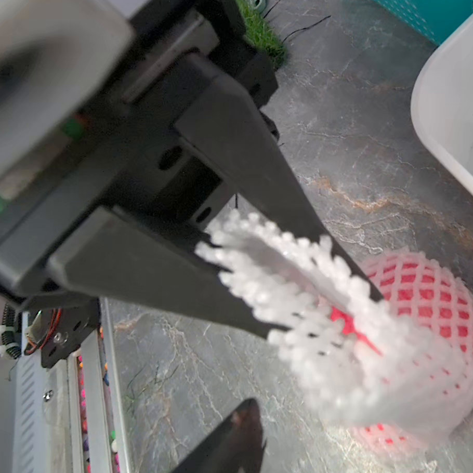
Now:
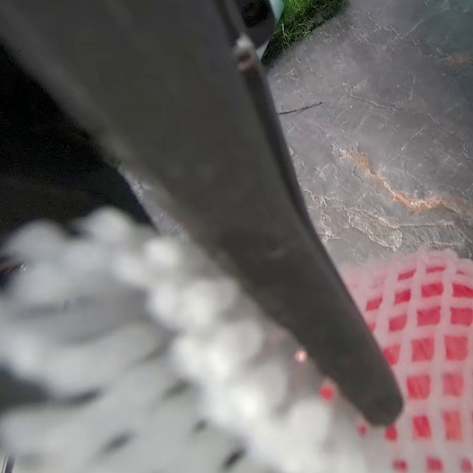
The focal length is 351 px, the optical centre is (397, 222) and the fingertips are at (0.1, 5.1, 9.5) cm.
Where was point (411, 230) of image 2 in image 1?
[370, 226]
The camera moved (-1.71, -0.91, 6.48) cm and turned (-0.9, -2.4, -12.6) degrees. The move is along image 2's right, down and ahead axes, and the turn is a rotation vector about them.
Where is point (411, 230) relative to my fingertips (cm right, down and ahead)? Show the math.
Match in image 1: (370, 226)
Lens distortion: small
Corrected for the turn = (370, 226) rotated by (0.9, 2.4, 12.6) degrees = (385, 216)
Disparity in x = 385 − 411 = -26 px
Pixels from centre = 385 − 397 = -12 px
Depth = (focal length × move right − pixels from centre × move ahead) / disparity = (351 × (-1.71) − (-12) × 6.48) / (-26) = (-600.21 − (-77.76)) / (-26) = -522.45 / (-26) = 20.1 cm
Right of the camera = (x − centre x) × depth / focal length = (411 − 397) × 20.1 / 351 = 0.8 cm
Down from the camera = (y − centre y) × depth / focal length = (230 − 222) × 20.1 / 351 = 0.5 cm
Offset = (right, down, depth) − fingertips = (0.8, 0.5, 20.1) − (0.1, 5.1, 9.5) = (0.7, -4.6, 10.6) cm
Is that point where the fingertips would close? no
